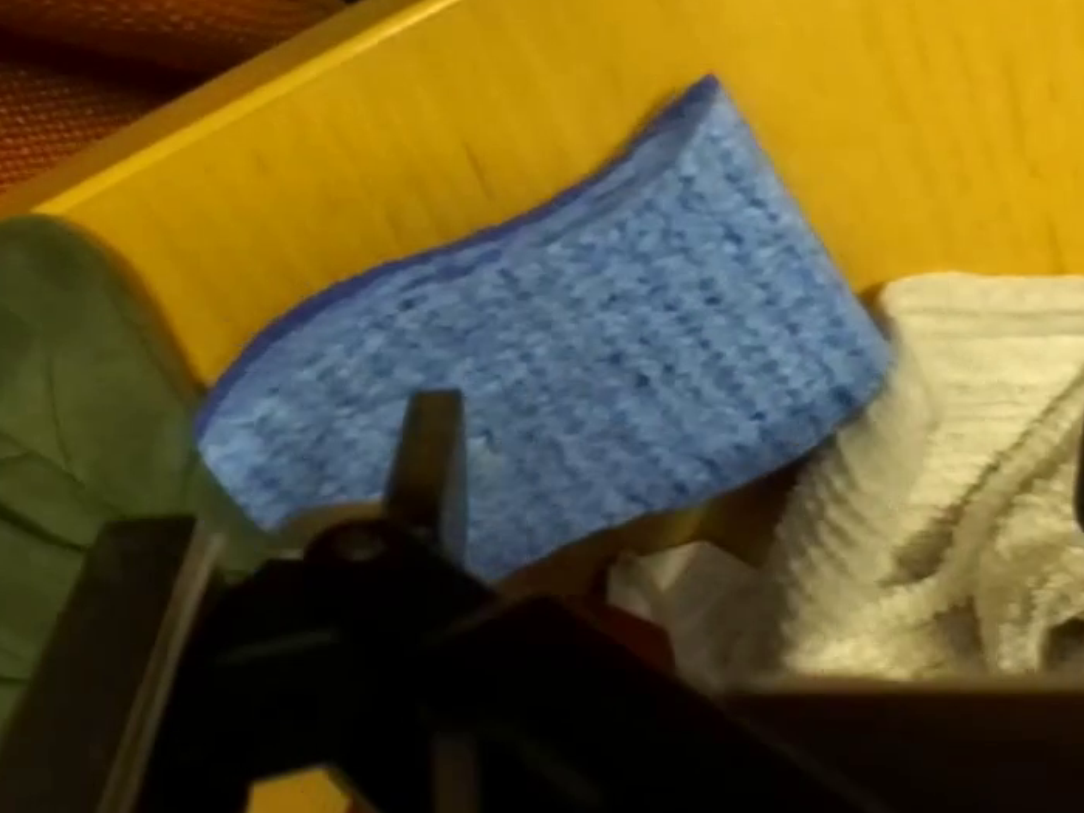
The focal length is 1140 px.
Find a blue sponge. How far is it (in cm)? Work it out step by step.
Pixel: (641, 322)
Endpoints: (457, 243), (614, 524)
Apparent size = √((614 − 457)² + (524 − 243)²) = 322 px
True size ≈ 5.7 cm
Depth = focal length × true size ÷ apparent size = 1140 × 5.7 ÷ 322 = 20.2 cm
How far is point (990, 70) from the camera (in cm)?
20.3
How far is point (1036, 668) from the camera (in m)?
0.211
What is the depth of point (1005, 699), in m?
0.097
